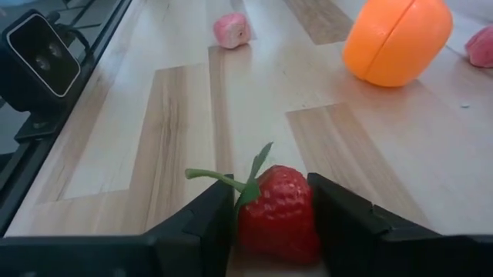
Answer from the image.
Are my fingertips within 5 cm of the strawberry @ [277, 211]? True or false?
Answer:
True.
